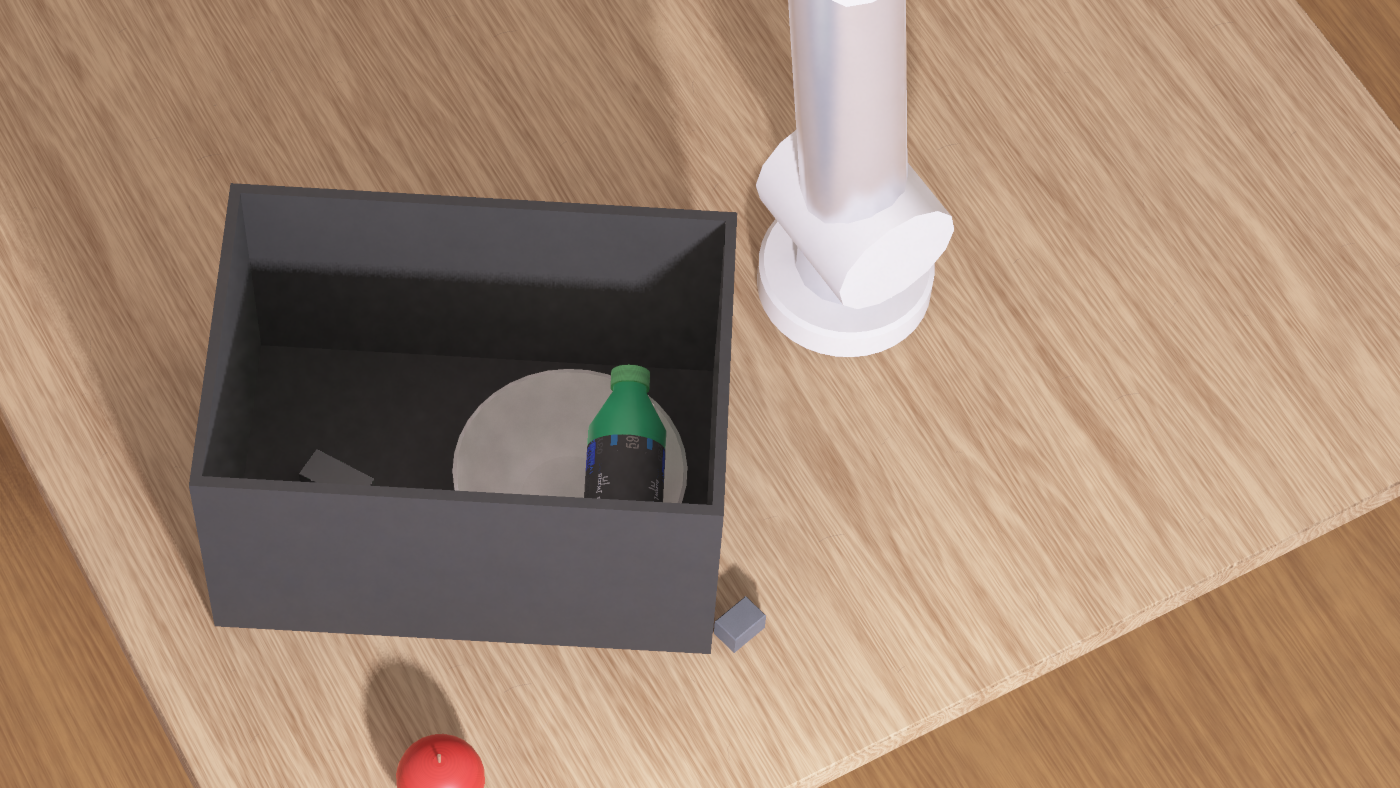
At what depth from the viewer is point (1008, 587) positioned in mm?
2640

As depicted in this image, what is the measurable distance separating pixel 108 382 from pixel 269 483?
1.127 ft

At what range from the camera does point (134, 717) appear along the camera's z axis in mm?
3248

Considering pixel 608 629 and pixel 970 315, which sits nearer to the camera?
pixel 608 629

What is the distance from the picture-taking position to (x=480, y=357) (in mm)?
2724

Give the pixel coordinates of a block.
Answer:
(739, 624)

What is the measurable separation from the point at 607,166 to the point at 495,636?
0.451 m

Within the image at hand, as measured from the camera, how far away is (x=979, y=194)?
282.9 centimetres

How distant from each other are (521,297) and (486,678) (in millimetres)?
299

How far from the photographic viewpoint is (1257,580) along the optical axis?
3372 mm

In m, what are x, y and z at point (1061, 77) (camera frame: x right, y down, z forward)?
(0.308, -0.270, 2.894)

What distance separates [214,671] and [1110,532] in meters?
0.705

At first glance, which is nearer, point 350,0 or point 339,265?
point 339,265

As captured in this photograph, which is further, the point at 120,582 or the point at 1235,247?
the point at 1235,247

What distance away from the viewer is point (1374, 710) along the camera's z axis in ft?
10.838

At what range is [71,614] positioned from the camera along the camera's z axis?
330.1 cm

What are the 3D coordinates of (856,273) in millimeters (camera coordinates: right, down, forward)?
(121, -93, 2631)

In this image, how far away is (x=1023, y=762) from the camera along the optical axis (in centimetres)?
326.0
